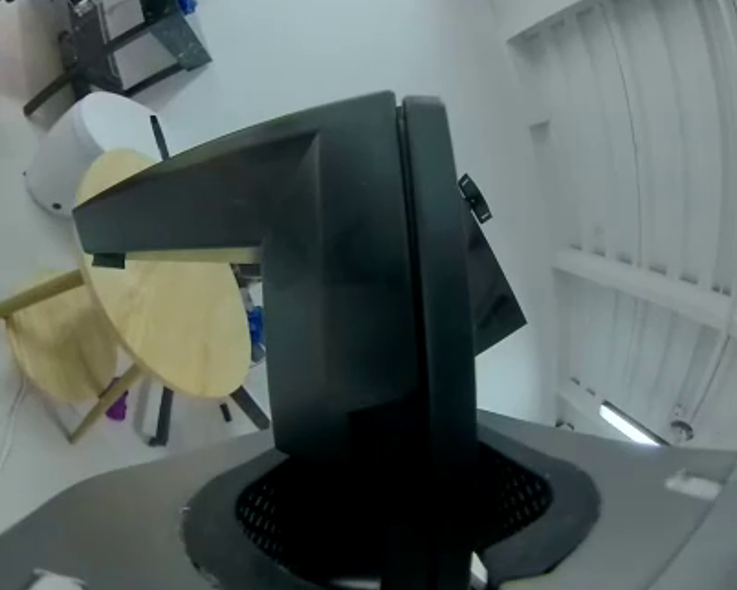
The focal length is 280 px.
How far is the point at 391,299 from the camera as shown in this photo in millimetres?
67

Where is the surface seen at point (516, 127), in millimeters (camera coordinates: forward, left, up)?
(1503, -996, 1105)

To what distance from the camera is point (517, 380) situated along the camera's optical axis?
2.359 meters

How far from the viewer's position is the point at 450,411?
66 mm

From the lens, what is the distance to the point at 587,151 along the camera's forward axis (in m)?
1.383

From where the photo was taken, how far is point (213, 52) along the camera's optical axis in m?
0.957

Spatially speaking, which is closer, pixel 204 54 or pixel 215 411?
pixel 204 54

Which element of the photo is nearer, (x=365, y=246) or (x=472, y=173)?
(x=365, y=246)

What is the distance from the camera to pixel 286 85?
1.120m

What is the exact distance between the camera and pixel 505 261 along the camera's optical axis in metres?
1.844

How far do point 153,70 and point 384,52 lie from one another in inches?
47.87

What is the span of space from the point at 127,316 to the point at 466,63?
1.964 meters

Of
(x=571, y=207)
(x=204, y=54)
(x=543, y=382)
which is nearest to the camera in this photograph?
(x=204, y=54)

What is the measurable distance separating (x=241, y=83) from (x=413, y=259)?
1.571 metres

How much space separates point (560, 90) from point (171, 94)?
231.8 centimetres

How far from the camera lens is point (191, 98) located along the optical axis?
3.369ft

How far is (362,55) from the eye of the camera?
1.141 meters

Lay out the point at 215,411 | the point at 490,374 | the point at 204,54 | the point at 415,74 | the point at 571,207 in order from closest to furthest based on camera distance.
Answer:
the point at 204,54
the point at 415,74
the point at 215,411
the point at 571,207
the point at 490,374

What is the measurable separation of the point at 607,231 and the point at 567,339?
125.3cm

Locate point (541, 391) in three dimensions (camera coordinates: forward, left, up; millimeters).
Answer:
(2575, -1793, -1049)

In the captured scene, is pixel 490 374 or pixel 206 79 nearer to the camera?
pixel 206 79

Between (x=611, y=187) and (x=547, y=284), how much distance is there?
919 millimetres

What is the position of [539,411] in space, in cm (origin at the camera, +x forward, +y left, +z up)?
(272.3, -189.0, -134.7)
